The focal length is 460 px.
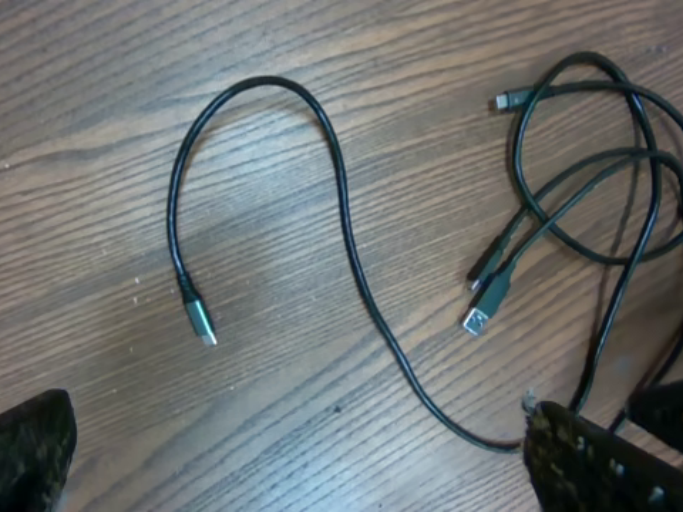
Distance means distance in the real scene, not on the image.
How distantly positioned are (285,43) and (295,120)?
43mm

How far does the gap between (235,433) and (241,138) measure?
0.168 meters

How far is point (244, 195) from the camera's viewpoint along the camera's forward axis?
0.840ft

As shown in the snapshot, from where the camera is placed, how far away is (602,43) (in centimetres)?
30.3

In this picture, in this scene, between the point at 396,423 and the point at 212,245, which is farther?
the point at 396,423

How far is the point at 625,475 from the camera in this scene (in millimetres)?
71

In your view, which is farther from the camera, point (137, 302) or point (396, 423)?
point (396, 423)

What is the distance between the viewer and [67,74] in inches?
9.11

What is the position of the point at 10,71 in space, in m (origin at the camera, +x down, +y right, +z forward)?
(-0.095, -0.171, 0.225)

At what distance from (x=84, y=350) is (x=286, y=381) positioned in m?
0.113

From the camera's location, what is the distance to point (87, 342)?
0.790ft

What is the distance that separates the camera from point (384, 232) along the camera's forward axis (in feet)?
0.907

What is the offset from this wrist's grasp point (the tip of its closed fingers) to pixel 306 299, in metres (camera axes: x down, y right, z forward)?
(-0.009, -0.012, 0.173)

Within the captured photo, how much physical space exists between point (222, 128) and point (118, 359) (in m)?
0.139

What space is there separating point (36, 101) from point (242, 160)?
0.363 ft

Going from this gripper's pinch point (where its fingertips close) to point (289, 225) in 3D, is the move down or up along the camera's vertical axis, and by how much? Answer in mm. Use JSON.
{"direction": "up", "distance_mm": 51}

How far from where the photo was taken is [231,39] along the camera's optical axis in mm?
250

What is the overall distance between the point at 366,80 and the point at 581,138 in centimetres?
14.4

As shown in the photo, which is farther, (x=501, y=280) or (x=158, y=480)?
(x=501, y=280)

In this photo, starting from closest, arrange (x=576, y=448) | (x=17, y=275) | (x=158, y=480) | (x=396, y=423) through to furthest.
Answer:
(x=576, y=448), (x=17, y=275), (x=158, y=480), (x=396, y=423)

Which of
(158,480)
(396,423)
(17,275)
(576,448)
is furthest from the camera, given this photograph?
(396,423)

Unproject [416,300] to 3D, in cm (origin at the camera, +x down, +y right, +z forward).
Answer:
(2.7, 4.4, 28.3)

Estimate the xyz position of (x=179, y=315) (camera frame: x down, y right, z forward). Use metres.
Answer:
(0.033, -0.090, 0.252)

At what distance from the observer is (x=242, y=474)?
26.4 centimetres

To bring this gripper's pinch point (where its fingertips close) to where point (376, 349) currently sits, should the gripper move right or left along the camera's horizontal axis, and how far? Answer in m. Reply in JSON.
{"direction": "right", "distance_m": 0.028}

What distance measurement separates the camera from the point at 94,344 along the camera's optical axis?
0.242 metres

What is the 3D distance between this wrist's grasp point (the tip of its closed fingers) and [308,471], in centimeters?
20.2
